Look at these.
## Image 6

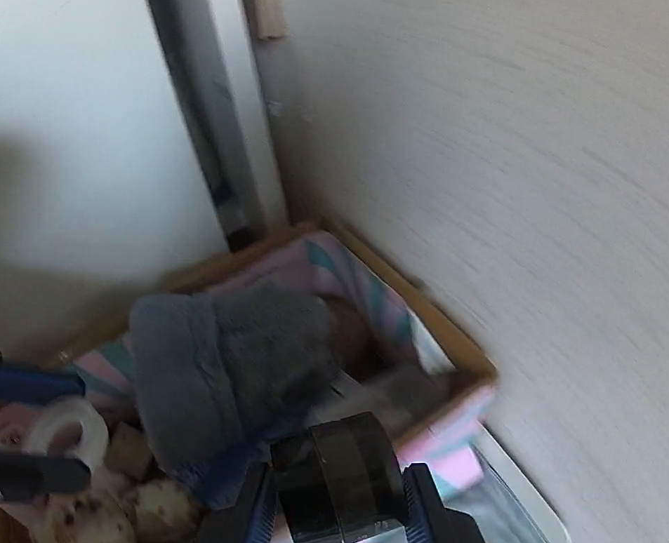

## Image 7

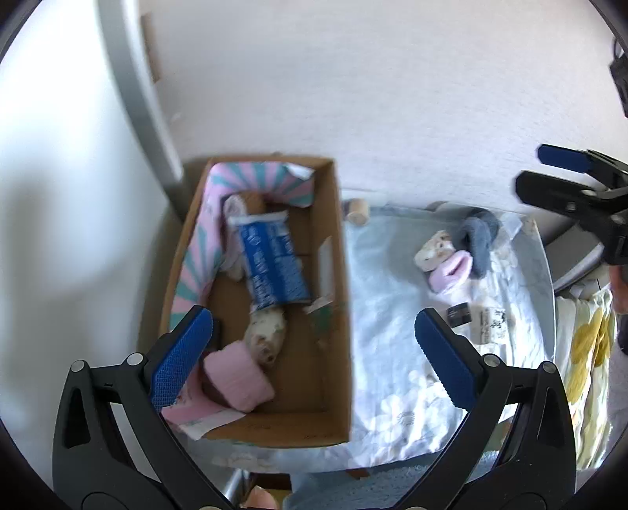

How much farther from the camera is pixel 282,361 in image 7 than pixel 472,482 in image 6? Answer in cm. 5.4 cm
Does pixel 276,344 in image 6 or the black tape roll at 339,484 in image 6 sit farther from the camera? Pixel 276,344 in image 6
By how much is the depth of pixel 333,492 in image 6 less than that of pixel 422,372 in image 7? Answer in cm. 21.8 cm
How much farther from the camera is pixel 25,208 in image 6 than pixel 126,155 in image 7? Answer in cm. 7.7 cm
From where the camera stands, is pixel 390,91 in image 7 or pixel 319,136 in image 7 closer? Pixel 390,91 in image 7
